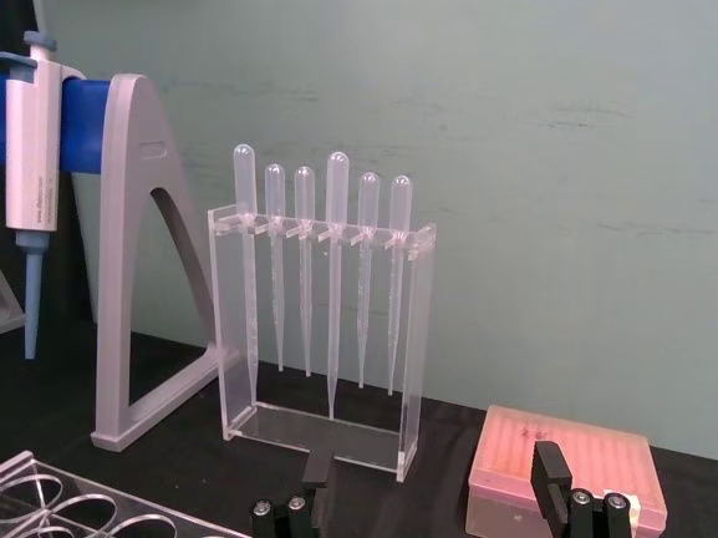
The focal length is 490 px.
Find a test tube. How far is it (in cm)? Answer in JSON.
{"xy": [244, 155], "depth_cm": 34.2}
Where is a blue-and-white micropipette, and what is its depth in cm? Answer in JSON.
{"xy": [37, 77], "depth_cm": 34.3}
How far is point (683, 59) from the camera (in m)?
0.556
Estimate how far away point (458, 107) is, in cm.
65.8
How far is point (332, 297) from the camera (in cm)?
37.3
